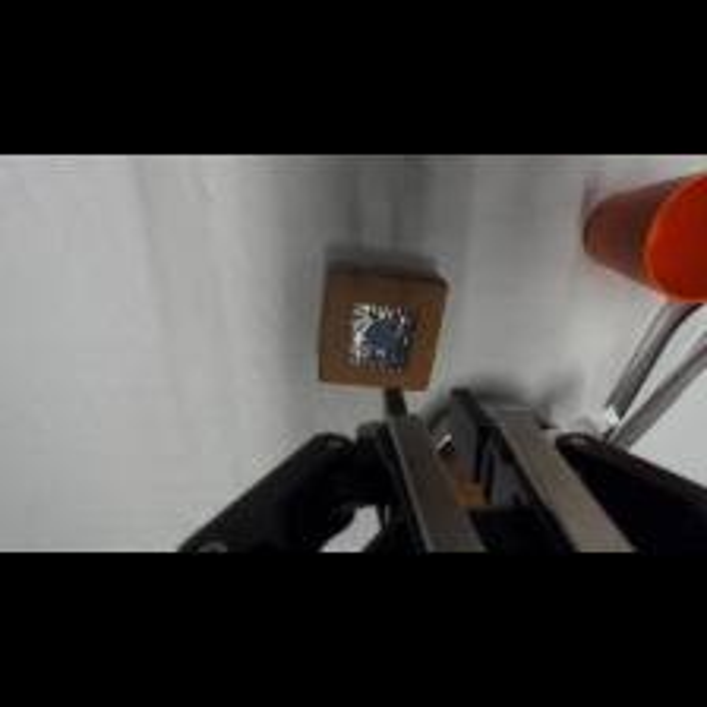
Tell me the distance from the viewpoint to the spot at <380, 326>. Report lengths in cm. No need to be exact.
29

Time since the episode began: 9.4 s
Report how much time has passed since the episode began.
9.4 seconds

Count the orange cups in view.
There is one orange cup.

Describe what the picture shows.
A robot gripper hovers over a white cloth with a square brown object that has a shiny center and a blue dot, while an orange cup lies at the right beside some metal objects.

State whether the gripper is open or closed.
Slightly open

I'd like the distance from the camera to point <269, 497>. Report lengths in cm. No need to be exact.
9

